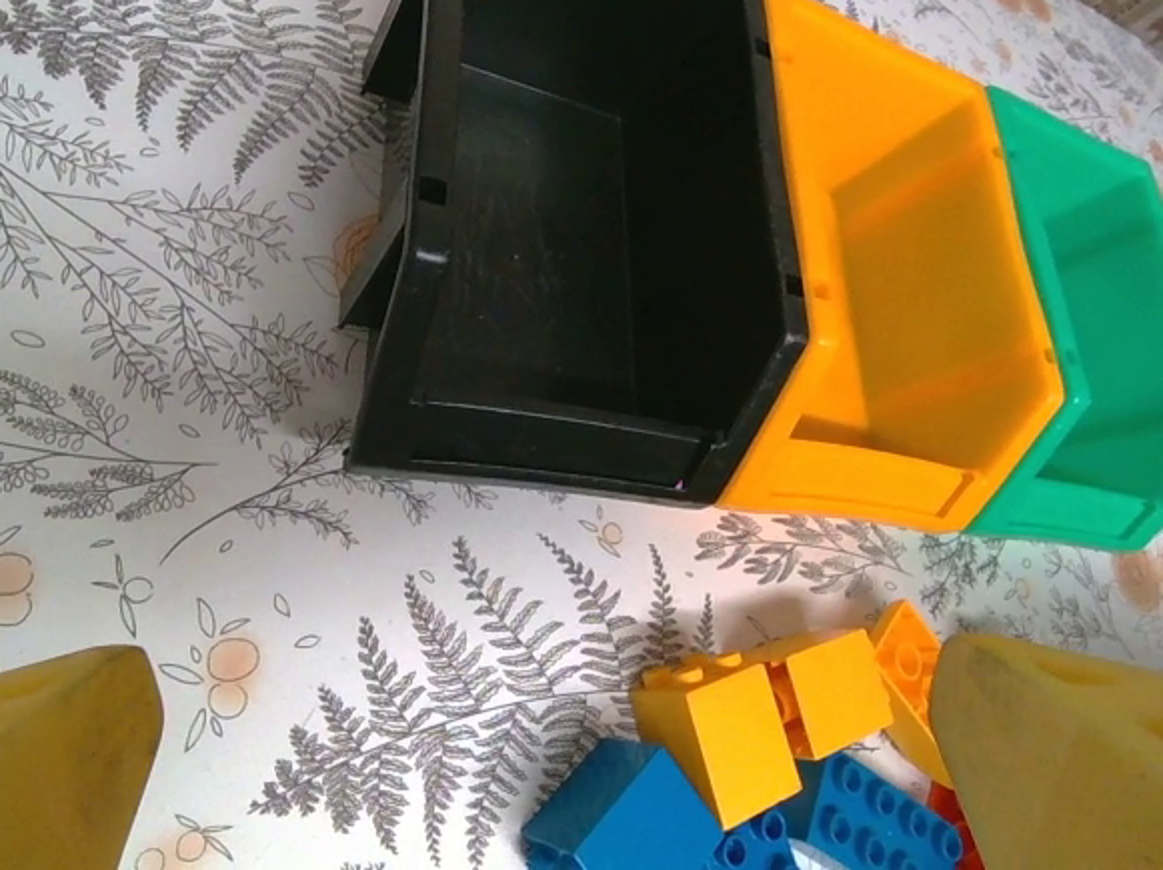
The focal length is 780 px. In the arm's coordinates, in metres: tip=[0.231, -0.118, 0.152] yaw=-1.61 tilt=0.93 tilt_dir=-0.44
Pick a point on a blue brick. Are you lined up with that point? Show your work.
Blue brick: pixel (633, 821)
Going straight down, the gripper lands at: (303, 689)
Offset right in the image: about 0.083 m
Offset up in the image: about -0.034 m
Image right, in the arm's axes = (cos(yaw), sin(yaw)) = (cos(-1.61), sin(-1.61)) = (-0.039, -0.999)
Image up, in the arm's axes = (-sin(yaw), cos(yaw)) = (0.999, -0.039)
Move = offset right * image right + offset up * image up = 0.083 * (-0.039, -0.999) + (-0.034) * (0.999, -0.039) = (-0.037, -0.082) m
Goal = tip + move = (0.231, -0.118) + (-0.037, -0.082) = (0.194, -0.200) m
Length of the move = sqrt((-0.037)^2 + (-0.082)^2) = 0.090 m
Lined up (within 0.02 m)? 0.090 >= 0.02, so no
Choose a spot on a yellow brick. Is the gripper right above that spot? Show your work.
Yellow brick: pixel (733, 731)
Going straight down, the gripper lands at: (303, 689)
Offset right in the image: about 0.120 m
Offset up in the image: about -0.013 m
Image right, in the arm's axes = (cos(yaw), sin(yaw)) = (cos(-1.61), sin(-1.61)) = (-0.039, -0.999)
Image up, in the arm's axes = (-sin(yaw), cos(yaw)) = (0.999, -0.039)
Move = offset right * image right + offset up * image up = 0.120 * (-0.039, -0.999) + (-0.013) * (0.999, -0.039) = (-0.018, -0.119) m
Goal = tip + move = (0.231, -0.118) + (-0.018, -0.119) = (0.213, -0.237) m
Length of the move = sqrt((-0.018)^2 + (-0.119)^2) = 0.120 m
Lined up (within 0.02 m)? 0.120 >= 0.02, so no
